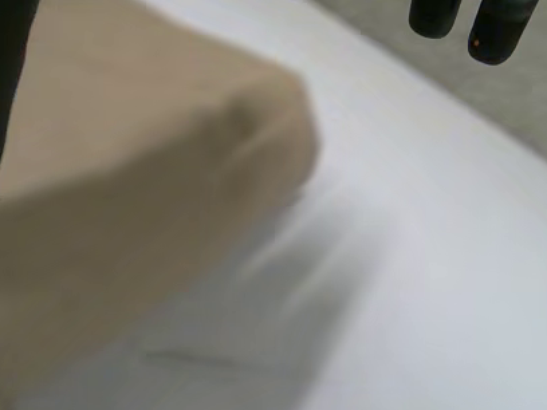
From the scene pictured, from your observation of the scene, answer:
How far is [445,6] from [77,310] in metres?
0.15

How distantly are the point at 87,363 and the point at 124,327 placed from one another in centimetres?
2.0

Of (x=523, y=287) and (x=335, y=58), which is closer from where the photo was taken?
(x=523, y=287)

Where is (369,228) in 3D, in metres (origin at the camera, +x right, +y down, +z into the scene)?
(0.057, 0.014, 0.315)

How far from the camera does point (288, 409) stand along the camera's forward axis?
0.660 feet

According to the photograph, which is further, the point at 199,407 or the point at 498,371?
the point at 498,371

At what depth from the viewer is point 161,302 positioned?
211 mm

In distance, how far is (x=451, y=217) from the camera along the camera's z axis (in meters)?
0.37

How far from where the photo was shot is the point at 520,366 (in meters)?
0.28

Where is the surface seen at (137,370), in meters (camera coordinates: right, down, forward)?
(-0.047, 0.057, 0.185)

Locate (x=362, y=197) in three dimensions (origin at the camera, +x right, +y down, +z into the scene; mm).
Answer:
(57, -5, 338)

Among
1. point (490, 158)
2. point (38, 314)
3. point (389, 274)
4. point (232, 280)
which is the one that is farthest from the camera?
point (490, 158)

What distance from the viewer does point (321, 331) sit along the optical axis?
237 millimetres

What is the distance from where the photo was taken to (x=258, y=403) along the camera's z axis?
0.20m

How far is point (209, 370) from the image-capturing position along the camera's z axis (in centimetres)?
19.8

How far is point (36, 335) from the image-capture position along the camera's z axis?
0.18 meters

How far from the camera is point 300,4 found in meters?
0.61

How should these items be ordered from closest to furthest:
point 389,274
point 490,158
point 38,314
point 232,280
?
1. point 38,314
2. point 232,280
3. point 389,274
4. point 490,158

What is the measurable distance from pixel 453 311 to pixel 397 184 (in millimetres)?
111

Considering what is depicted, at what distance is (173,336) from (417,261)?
0.17 metres

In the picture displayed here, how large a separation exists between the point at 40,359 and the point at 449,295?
0.22 metres

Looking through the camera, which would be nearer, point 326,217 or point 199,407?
point 199,407

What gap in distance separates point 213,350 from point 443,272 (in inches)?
6.54
